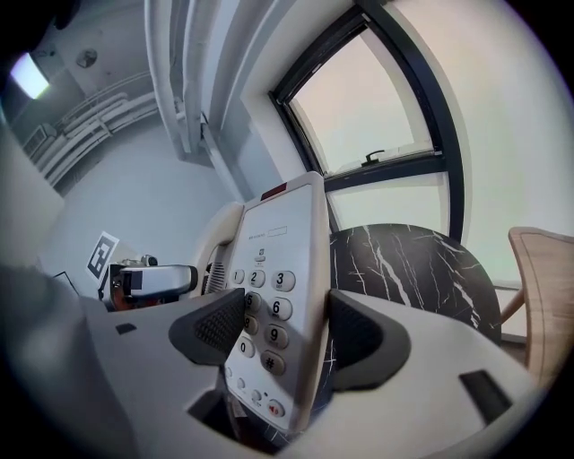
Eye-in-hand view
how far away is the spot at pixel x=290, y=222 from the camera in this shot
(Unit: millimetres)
Looks like 100 mm.
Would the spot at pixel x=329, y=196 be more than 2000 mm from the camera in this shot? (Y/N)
N.
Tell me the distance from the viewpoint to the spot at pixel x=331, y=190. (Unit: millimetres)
Somewhere near 1047 mm.
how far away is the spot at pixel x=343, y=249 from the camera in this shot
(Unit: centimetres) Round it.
It's 55 cm away.
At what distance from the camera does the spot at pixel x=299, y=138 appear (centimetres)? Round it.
Roughly 97 cm.
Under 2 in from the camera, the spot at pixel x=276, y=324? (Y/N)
N.
